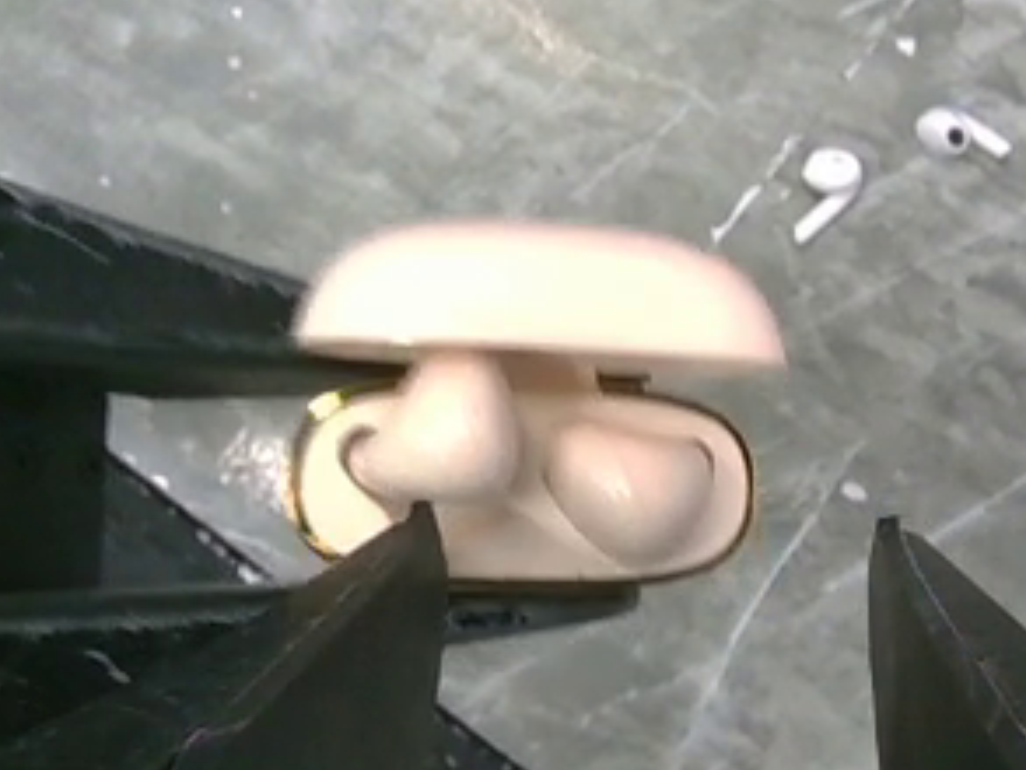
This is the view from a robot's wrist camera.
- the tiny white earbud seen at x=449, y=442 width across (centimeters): 1.5
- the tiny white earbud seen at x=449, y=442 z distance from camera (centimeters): 14.1
